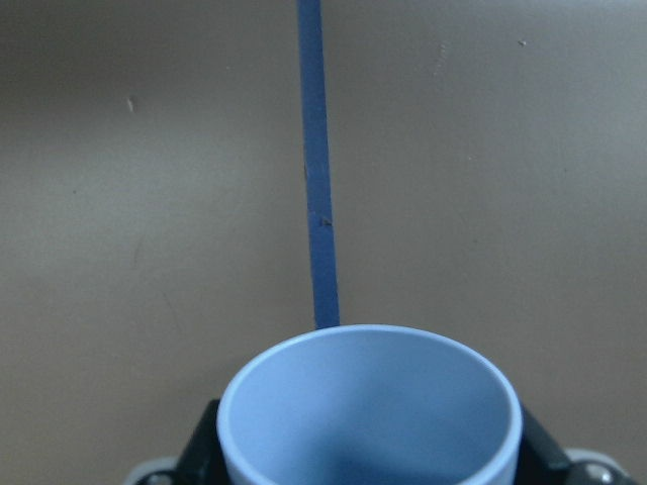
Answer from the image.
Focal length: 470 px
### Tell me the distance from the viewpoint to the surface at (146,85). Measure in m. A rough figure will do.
0.19 m

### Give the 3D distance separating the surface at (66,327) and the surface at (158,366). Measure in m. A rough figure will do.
0.04 m

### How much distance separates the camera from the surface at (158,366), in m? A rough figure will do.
0.18 m

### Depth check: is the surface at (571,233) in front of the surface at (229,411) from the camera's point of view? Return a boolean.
false

